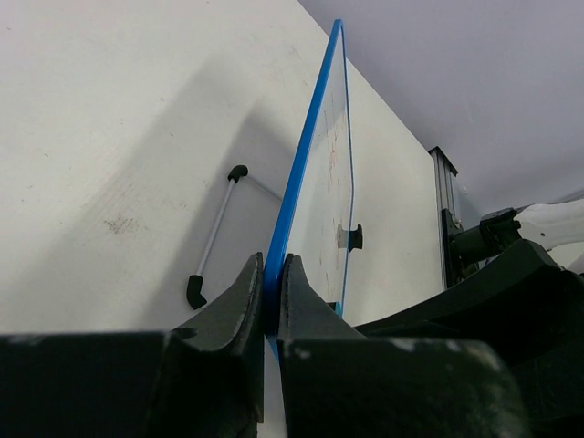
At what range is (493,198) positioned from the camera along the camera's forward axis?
93.0 cm

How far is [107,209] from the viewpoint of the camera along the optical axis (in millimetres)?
258

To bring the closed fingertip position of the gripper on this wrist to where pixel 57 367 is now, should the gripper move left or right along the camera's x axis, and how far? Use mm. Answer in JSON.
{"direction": "left", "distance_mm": 18}

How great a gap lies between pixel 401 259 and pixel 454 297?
0.365 metres

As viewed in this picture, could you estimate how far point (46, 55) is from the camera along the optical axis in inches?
10.82

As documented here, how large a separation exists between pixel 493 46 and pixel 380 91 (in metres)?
0.230

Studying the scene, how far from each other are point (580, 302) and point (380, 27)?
72.9 centimetres

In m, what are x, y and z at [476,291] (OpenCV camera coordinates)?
(0.088, 0.032, 0.169)

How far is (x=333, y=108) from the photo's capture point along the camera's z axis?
0.260 m

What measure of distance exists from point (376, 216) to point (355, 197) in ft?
0.157

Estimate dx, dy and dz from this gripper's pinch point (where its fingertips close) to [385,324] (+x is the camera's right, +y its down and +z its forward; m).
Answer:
(0.054, 0.034, 0.033)

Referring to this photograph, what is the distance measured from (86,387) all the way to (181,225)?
271 millimetres

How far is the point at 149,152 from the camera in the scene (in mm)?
303

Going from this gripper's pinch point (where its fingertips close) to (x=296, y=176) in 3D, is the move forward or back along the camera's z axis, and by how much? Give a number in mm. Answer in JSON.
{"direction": "forward", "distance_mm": 19}

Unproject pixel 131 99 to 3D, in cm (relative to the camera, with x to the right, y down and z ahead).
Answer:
(-13.9, -10.8, 31.3)

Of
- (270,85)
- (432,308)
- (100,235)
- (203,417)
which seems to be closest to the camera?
(203,417)

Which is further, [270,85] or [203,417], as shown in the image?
[270,85]

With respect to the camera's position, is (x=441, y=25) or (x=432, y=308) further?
(x=441, y=25)

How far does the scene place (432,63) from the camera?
0.747 meters

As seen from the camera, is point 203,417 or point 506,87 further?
point 506,87

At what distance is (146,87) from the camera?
331 millimetres

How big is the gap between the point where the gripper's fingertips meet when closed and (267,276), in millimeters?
29

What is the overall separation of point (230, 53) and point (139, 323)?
35.0cm

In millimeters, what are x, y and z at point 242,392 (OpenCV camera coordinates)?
(-8, 29, 61)

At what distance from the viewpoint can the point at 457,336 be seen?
0.177 meters

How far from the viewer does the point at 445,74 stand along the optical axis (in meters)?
0.754

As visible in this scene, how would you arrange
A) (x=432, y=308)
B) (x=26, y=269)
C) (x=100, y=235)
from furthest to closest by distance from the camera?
1. (x=100, y=235)
2. (x=26, y=269)
3. (x=432, y=308)
